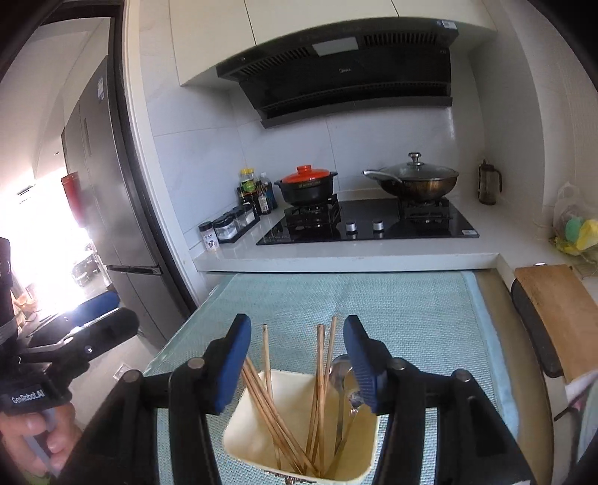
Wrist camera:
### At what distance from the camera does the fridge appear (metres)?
~0.863 metres

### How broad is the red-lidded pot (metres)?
~0.198 metres

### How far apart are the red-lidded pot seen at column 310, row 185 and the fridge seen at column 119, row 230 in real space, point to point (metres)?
~0.912 metres

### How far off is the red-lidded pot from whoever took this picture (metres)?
~0.796 metres

